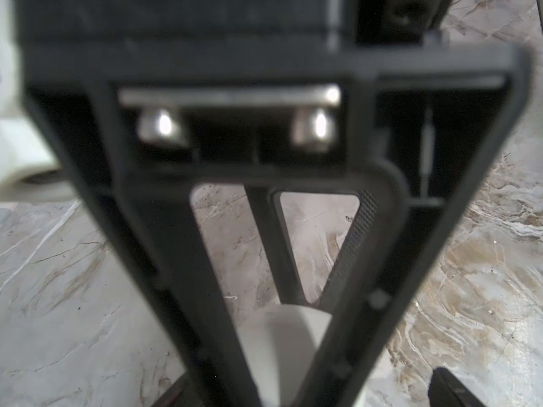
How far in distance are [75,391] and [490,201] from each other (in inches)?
17.56

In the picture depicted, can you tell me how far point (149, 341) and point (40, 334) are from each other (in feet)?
0.465

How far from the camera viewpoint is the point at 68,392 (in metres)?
0.299

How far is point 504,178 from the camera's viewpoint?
260 millimetres

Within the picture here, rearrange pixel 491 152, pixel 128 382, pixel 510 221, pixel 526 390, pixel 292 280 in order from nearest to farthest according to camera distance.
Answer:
pixel 491 152 < pixel 292 280 < pixel 526 390 < pixel 510 221 < pixel 128 382

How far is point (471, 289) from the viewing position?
0.723ft

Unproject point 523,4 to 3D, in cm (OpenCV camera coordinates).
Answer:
(35.7, -26.4, 37.7)

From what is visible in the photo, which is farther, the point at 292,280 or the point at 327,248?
the point at 327,248

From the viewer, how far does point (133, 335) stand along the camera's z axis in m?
0.308

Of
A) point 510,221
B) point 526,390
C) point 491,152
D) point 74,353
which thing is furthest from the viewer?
point 74,353

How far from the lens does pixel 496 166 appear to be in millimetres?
270

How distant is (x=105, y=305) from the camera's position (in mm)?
339

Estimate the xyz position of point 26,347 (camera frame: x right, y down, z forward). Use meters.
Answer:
(-0.266, 0.149, 0.345)

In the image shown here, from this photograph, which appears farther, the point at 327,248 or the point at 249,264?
the point at 249,264

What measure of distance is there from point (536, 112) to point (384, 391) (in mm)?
324

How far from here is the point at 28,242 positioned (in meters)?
0.440

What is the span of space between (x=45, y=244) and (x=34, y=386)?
0.574ft

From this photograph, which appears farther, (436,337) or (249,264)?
(249,264)

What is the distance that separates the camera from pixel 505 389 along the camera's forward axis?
178mm

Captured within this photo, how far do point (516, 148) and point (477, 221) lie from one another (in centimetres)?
9.8

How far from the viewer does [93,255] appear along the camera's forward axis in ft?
1.267

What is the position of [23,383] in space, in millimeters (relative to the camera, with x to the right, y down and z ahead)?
(-253, 175, 321)

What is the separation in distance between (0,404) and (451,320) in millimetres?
448
